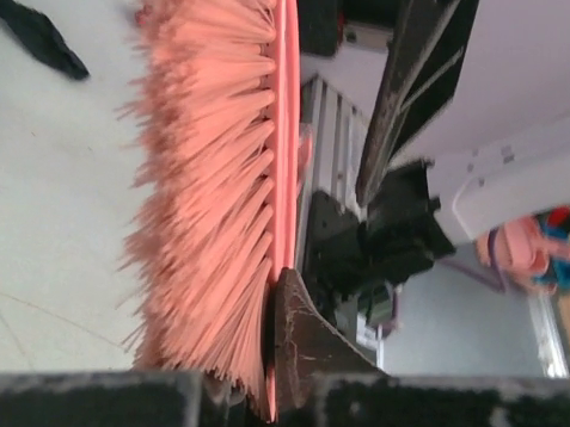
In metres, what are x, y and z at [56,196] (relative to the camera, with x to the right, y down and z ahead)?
(-0.167, -0.013, 0.370)

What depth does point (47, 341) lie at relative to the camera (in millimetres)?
319

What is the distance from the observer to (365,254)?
18.79 inches

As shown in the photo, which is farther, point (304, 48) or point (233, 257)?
point (304, 48)

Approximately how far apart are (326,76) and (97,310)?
19.68 inches

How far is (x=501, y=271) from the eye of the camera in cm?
85.5

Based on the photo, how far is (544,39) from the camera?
0.660m

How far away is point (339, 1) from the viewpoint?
0.235 meters

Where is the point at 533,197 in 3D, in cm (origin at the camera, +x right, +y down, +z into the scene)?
(19.2, -1.2, 40.1)

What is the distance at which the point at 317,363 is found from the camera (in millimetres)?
81

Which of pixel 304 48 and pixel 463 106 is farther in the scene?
pixel 463 106

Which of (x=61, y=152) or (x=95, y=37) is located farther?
(x=95, y=37)

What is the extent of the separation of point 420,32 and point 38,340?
0.281m

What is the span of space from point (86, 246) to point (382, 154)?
0.255 meters

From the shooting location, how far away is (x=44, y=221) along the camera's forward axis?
0.356 meters

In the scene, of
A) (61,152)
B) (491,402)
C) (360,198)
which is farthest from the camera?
(61,152)

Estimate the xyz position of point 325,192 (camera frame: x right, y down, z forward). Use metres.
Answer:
(0.046, -0.024, 0.590)

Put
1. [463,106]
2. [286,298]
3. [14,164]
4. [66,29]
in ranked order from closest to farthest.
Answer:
[286,298]
[14,164]
[66,29]
[463,106]

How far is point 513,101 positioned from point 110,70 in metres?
0.552

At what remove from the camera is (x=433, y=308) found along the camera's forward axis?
2.148ft

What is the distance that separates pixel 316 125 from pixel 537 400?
63.5cm

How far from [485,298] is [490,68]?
0.333 meters

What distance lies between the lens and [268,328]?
10.4cm
